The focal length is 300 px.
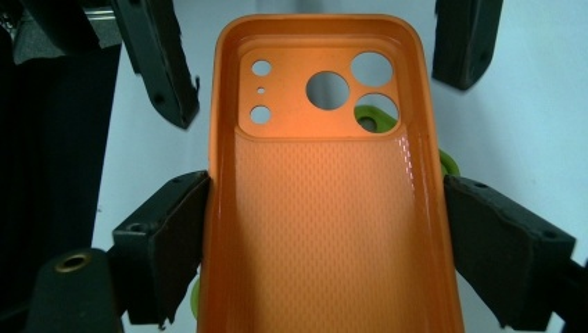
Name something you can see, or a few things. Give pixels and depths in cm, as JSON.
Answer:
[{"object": "case", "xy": [326, 208], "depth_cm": 8.9}]

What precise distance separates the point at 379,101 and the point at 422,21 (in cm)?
8.1

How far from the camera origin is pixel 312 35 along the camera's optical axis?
0.103 metres

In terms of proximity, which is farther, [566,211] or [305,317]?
[566,211]

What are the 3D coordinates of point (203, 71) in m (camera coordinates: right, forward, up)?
(-0.063, 0.209, 0.066)

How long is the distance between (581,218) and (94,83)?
38.0 cm

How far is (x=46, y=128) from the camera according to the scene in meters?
0.261

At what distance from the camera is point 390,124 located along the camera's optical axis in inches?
6.97

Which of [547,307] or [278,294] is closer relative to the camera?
[547,307]

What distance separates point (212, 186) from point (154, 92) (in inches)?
1.65

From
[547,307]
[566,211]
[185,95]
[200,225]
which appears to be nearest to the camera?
[547,307]

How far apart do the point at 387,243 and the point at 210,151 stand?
0.190ft

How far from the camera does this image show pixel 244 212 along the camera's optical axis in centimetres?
8.8

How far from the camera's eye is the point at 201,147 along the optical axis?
188 millimetres

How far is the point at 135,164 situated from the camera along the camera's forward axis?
0.185 metres

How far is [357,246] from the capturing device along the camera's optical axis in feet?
0.284

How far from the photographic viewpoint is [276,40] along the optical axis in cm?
10.3

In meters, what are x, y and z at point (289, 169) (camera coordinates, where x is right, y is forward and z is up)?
(-0.001, 0.092, -0.001)
